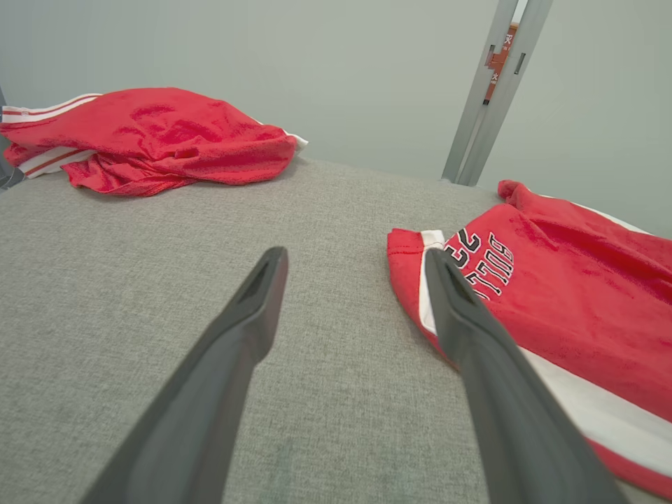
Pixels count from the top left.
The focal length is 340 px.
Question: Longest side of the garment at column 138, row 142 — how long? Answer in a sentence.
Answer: End to end, the garment at column 138, row 142 spans about 26.2 cm.

